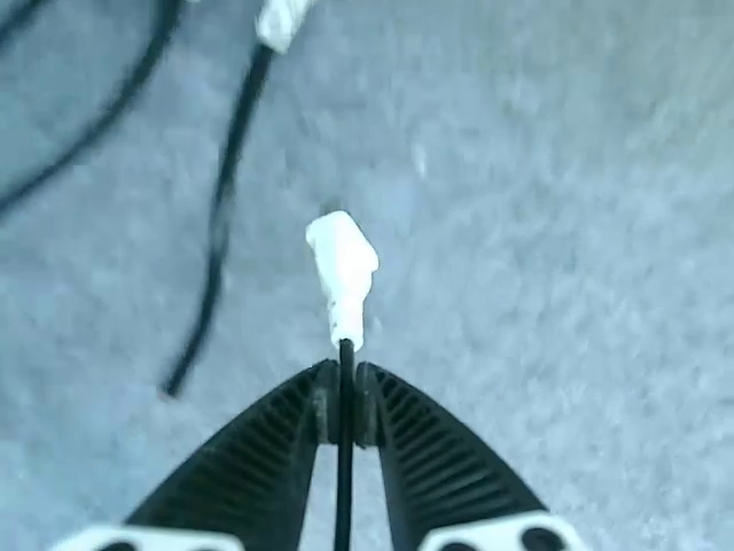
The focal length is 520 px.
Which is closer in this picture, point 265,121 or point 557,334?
point 265,121

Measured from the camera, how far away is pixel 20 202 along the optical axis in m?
0.18

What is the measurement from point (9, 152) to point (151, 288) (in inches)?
2.55

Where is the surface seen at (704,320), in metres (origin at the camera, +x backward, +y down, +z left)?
(-0.200, 0.017, -0.125)

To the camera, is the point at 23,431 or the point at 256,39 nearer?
the point at 256,39

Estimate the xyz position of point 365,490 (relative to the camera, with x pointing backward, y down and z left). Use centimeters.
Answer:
(-22.3, 9.2, 0.7)

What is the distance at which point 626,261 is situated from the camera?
19.2cm

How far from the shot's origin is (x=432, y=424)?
4.01 inches

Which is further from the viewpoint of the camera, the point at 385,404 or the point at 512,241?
the point at 512,241

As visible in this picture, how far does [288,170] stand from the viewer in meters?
0.18

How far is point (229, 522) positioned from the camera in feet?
0.26

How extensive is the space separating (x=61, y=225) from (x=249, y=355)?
3.20 inches

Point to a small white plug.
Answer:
(342, 270)

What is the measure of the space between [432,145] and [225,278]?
0.09m

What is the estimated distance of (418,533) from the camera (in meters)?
0.08

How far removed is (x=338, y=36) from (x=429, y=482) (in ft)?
0.45

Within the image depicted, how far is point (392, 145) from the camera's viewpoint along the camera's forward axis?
177 millimetres

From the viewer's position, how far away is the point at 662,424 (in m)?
0.22
